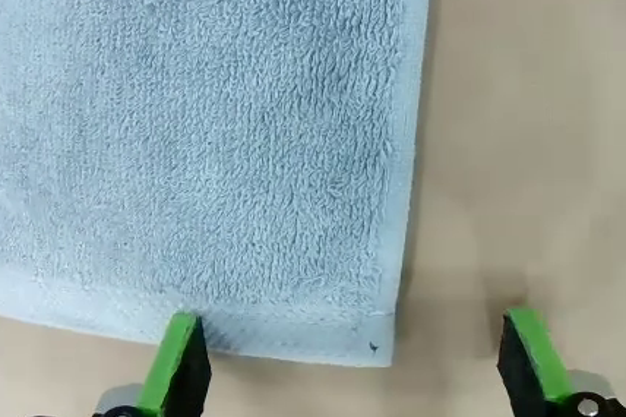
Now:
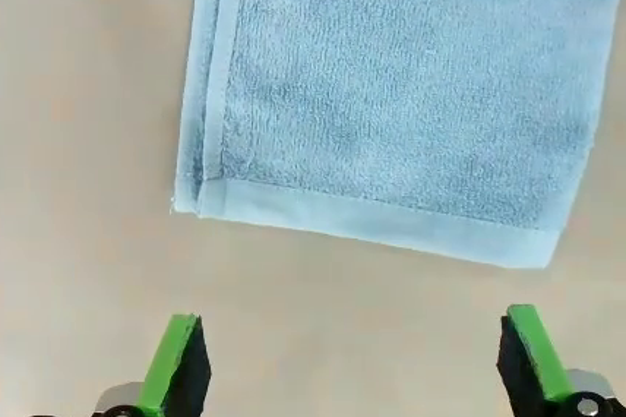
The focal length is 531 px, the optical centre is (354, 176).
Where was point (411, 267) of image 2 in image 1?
hidden
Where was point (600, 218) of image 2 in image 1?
[435, 376]
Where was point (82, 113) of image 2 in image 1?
out of view
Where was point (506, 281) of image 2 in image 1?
out of view
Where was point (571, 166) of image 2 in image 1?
[352, 299]
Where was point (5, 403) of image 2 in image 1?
out of view
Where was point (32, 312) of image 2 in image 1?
out of view
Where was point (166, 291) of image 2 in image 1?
out of view
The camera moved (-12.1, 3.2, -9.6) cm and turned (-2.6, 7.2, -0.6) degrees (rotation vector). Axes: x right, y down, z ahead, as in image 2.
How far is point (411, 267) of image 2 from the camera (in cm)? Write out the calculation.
Same point in image 1: hidden, so can't triangulate
Depth ≈ 24.8 cm
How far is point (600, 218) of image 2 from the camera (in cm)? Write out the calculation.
Same point in image 1: (435, 376)
Lens distortion: too large to triangulate
Depth ≈ 25.1 cm
